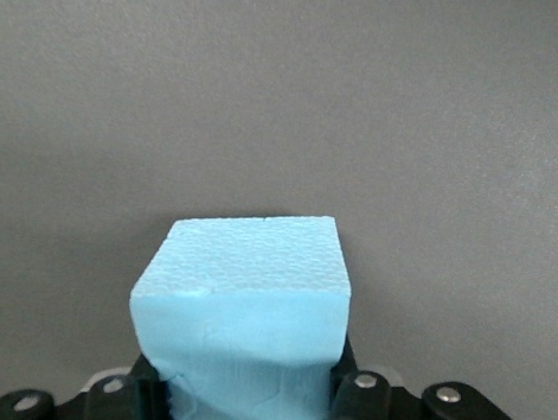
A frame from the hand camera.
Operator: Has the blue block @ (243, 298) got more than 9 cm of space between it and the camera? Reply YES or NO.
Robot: YES
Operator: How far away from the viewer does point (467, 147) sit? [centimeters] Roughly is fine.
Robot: Somewhere near 19 cm.
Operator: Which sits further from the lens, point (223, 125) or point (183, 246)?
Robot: Point (223, 125) is deeper.
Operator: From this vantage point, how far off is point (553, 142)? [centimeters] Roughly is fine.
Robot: I'd estimate 19 cm.
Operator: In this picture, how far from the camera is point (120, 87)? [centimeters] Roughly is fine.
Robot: 19 cm from the camera.
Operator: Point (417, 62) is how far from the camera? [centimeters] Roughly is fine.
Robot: Roughly 19 cm.
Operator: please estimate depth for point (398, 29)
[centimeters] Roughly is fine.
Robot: The depth is 19 cm.
